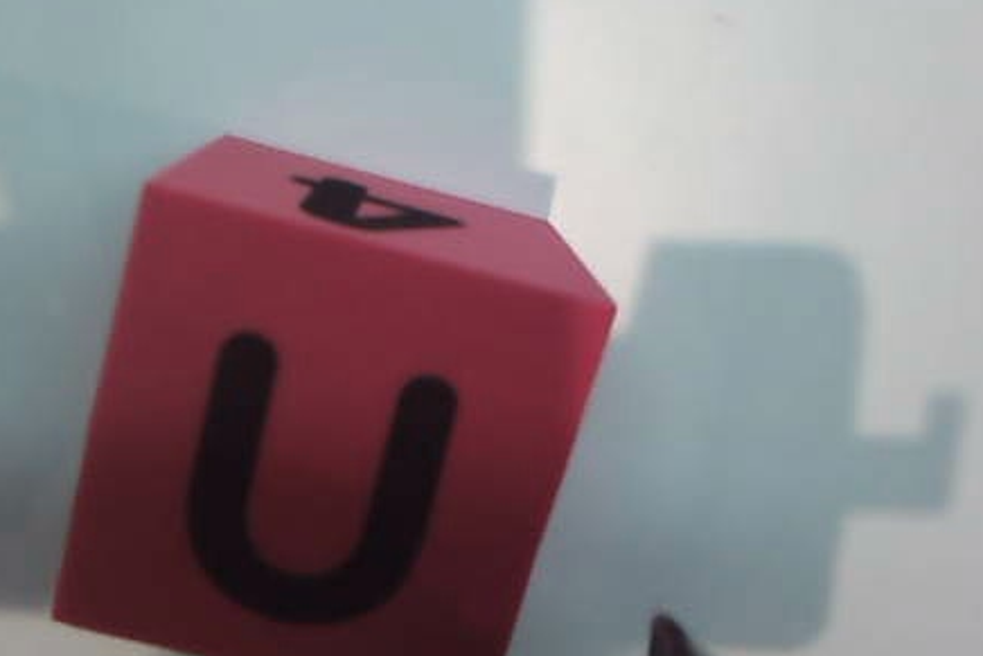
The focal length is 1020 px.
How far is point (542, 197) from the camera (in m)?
0.158
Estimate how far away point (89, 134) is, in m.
0.161
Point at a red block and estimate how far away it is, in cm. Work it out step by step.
Location: (352, 366)
Edges: (104, 369), (557, 482)
Size in pixels = √((557 − 104)² + (482 − 369)²) = 467 px
Physical size ≈ 5.1 cm
Distance from the camera = focal length × physical size ÷ size in pixels = 1020 × 5.1 ÷ 467 = 11.1 cm
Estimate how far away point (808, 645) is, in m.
0.167
